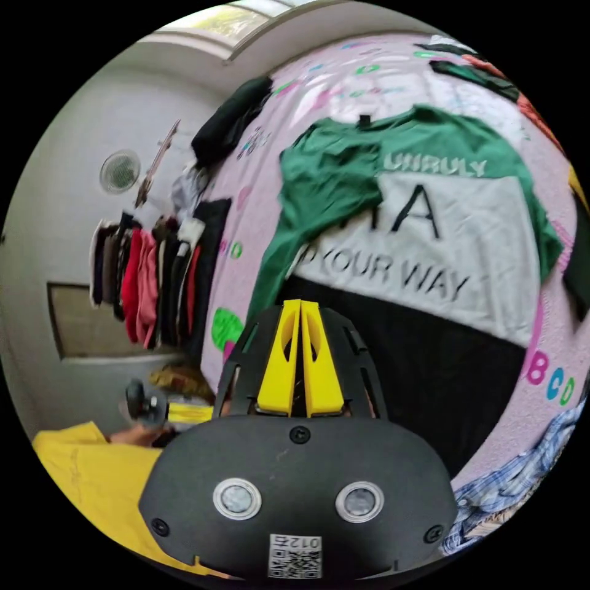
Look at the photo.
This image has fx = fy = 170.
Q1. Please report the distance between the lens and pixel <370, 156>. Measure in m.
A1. ~0.244 m.

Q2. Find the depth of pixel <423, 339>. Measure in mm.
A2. ~200 mm.

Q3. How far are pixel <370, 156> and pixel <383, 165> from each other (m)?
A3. ~0.034 m.

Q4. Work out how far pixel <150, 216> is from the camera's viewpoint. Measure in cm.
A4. ~134.6 cm.

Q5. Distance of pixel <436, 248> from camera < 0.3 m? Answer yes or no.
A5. Yes.

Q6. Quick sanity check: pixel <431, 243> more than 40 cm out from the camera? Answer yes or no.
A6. No.

